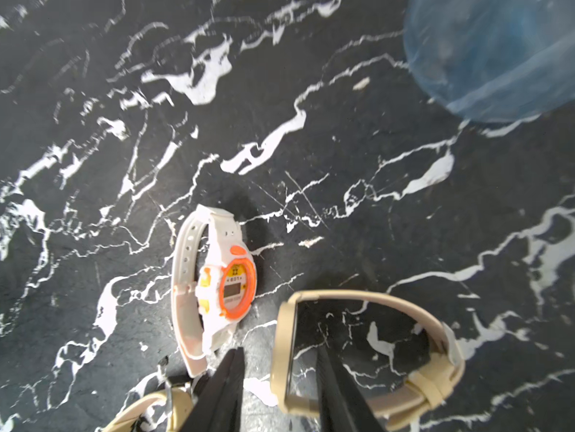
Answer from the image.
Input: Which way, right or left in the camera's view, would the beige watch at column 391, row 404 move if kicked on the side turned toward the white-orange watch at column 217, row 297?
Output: right
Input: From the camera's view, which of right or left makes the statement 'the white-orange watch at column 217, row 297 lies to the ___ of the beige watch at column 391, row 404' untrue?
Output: right
